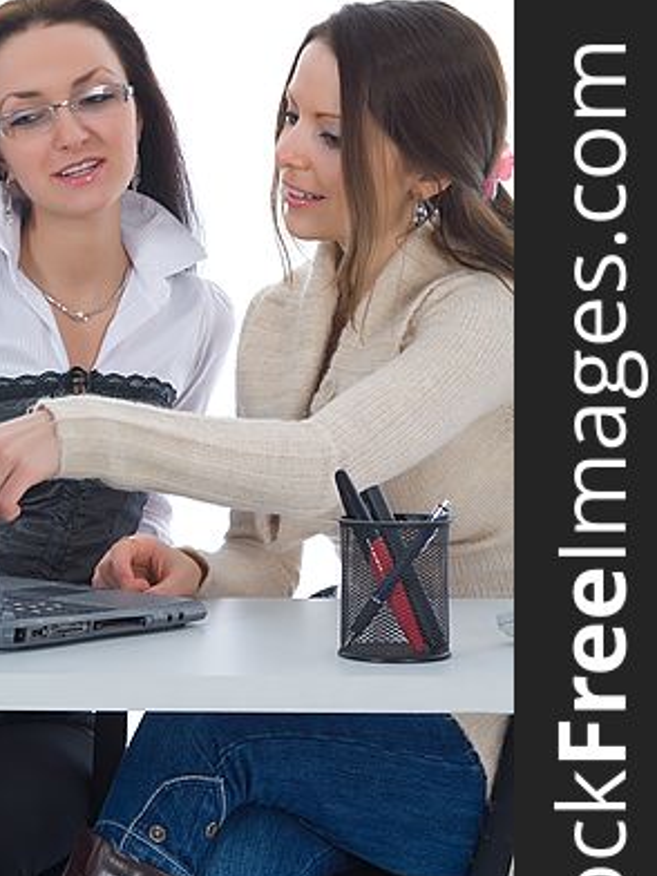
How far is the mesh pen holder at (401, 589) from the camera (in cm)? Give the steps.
Edge pixels: (400, 516), (400, 664)
Actual span parallel to the image plane ≈ 11.1 cm
Apparent span = 664 - 516 = 148 px
Focal length ≈ 4090 px
Depth = focal length * actual span / apparent span = 4090 * 11.1 / 148 = 306.8 cm
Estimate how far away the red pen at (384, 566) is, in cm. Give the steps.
Edge pixels: (376, 487), (381, 662)
Actual span parallel to the image plane ≈ 13.3 cm
Apparent span = sqrt((381 - 376)^2 + (662 - 487)^2) = 175 px
Depth = focal length * actual span / apparent span = 4090 * 13.3 / 175 = 310.8 cm
